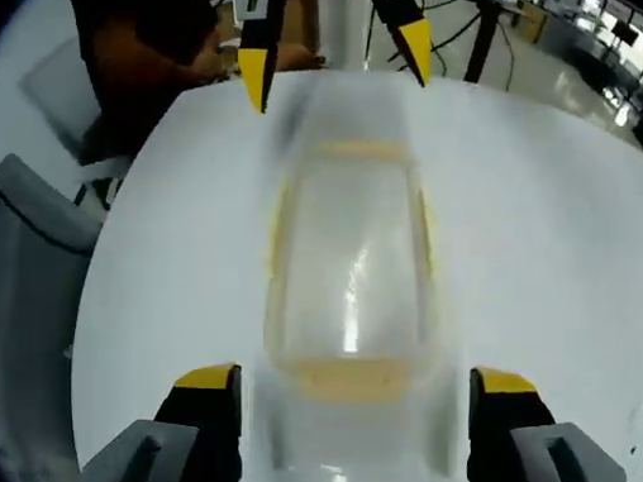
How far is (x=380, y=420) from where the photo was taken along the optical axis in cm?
13.3

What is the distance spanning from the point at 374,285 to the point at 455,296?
57mm

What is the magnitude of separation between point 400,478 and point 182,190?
0.966ft

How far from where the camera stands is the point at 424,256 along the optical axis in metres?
0.18

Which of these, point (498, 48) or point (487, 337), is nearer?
point (487, 337)

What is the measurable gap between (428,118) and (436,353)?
234 mm

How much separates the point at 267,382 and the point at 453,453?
13.0 centimetres

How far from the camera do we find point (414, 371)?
0.14 m

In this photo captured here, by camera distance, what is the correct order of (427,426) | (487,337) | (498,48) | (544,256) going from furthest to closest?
(498,48), (544,256), (487,337), (427,426)

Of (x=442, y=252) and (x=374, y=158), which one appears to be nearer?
(x=442, y=252)

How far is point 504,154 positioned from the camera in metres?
0.22

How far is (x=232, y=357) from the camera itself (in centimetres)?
16.1

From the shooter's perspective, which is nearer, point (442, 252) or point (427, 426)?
point (427, 426)

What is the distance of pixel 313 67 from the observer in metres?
0.59

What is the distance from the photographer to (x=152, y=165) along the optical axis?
0.26 metres

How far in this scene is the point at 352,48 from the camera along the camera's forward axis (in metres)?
1.64

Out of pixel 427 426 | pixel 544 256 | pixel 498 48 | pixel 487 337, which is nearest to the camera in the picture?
pixel 427 426

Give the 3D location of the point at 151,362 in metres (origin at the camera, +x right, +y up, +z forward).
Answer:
(-0.134, -0.090, 0.161)

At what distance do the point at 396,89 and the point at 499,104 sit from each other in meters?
0.14

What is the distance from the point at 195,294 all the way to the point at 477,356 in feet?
0.67

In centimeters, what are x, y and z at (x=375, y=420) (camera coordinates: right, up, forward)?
(3.0, -10.9, 13.4)

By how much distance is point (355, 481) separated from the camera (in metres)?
0.12

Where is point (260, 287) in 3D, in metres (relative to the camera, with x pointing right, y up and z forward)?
(-0.043, -0.032, 0.182)
